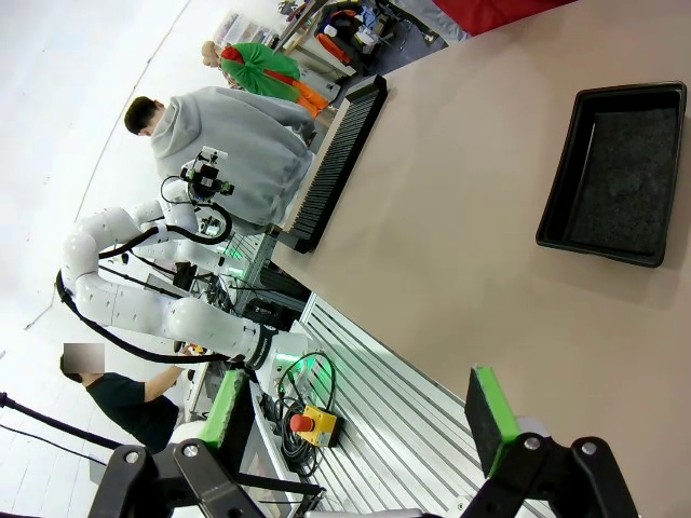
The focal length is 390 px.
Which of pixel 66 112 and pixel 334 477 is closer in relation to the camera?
pixel 334 477

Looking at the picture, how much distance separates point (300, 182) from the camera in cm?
162.2

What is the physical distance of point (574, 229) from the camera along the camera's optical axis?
1.086ft

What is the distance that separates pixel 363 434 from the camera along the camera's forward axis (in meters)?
0.74

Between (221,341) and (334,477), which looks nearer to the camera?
(334,477)

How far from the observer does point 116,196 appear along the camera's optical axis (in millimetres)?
4451

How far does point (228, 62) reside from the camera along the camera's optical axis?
10.052 feet

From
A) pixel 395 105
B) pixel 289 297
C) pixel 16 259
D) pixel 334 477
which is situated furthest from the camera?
pixel 16 259

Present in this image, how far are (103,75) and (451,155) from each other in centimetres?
523.3

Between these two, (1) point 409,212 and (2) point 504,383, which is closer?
(2) point 504,383

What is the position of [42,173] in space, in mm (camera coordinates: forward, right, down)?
(3905, -4012, -1243)

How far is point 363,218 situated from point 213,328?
473 mm

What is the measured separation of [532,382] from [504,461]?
0.28 m

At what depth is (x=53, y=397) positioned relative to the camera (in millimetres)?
3010

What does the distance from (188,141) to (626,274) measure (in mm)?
1549

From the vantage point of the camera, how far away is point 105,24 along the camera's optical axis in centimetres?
366.1

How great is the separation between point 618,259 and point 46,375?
471.6 centimetres

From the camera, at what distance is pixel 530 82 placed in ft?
1.52

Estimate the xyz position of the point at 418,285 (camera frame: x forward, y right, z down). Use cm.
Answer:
(53.2, 10.0, 2.5)

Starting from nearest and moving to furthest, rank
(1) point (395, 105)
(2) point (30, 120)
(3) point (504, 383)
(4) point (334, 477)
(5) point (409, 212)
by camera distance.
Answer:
(3) point (504, 383) → (5) point (409, 212) → (4) point (334, 477) → (1) point (395, 105) → (2) point (30, 120)

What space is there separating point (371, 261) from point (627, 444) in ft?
1.65

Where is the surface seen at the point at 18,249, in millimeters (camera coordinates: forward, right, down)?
(3978, -4507, -240)

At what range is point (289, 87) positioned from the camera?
3483 mm
